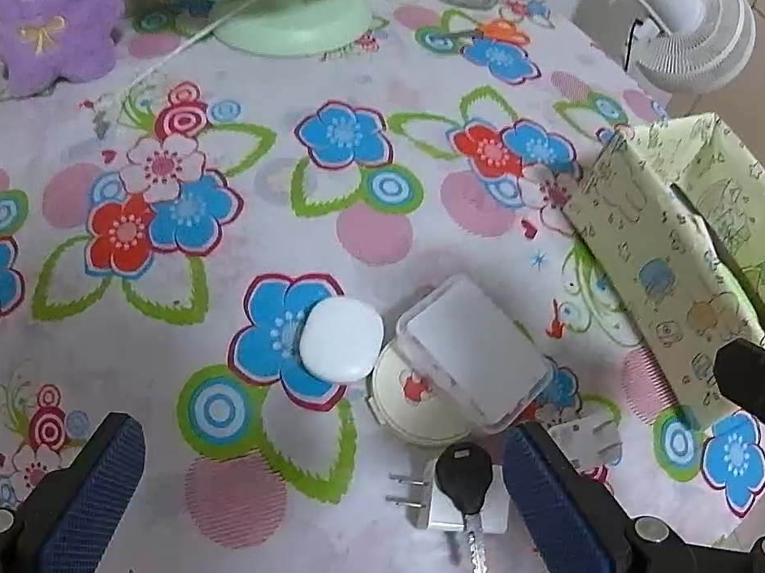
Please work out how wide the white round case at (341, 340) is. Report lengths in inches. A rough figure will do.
My estimate is 2in.

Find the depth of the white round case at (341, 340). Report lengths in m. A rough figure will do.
0.29m, roughly.

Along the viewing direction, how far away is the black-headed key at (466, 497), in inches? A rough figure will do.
9in.

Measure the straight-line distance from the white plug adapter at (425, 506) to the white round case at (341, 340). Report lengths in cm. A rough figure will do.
That's roughly 11cm.

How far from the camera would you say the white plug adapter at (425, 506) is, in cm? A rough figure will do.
Somewhere near 24cm.

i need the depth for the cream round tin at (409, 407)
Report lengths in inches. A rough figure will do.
The cream round tin at (409, 407) sits about 11in away.

